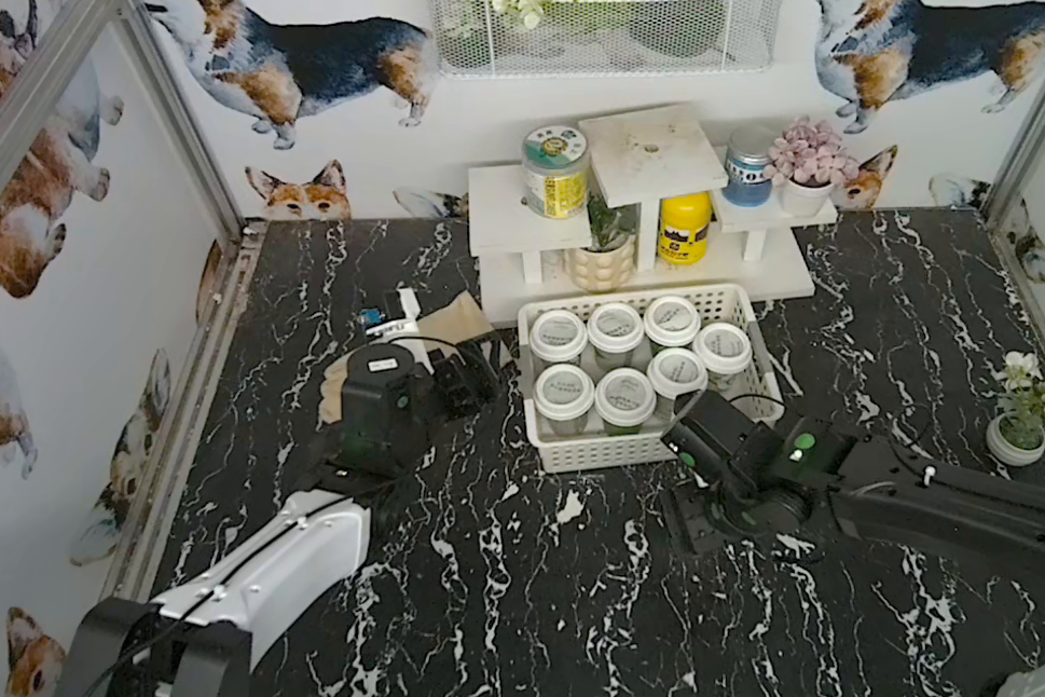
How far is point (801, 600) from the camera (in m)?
0.872
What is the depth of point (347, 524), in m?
0.601
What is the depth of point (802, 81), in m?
1.113
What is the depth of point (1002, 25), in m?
1.050
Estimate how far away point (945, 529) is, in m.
0.525
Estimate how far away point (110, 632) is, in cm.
44.0
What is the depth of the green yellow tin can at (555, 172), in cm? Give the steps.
True size ≈ 11.6 cm
Opposite edges: (555, 124), (555, 219)
Size in the image = 219 - 124 = 95 px
Focal length ≈ 810 px
Depth = focal length * true size / size in the image = 810 * 11.6 / 95 = 98.9 cm
